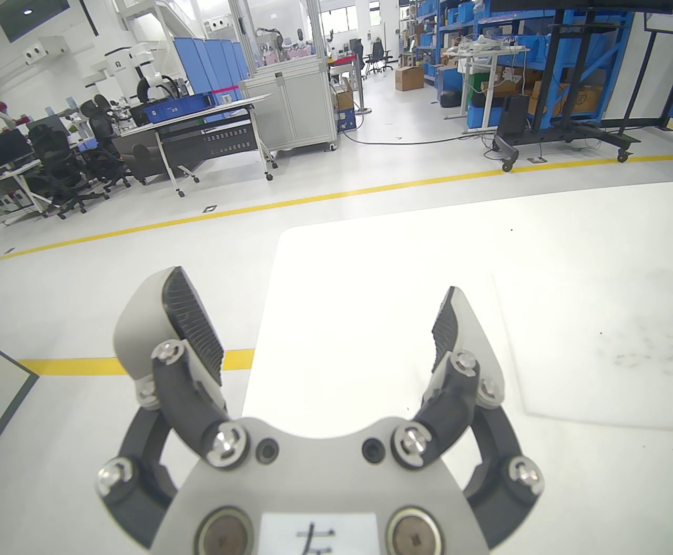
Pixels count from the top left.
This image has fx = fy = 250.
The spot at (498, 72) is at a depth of 296.6 cm.
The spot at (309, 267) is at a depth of 43.1 cm.
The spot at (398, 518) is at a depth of 4.9 cm.
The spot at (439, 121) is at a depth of 317.7 cm.
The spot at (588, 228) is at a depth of 38.2 cm.
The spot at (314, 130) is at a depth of 296.1 cm.
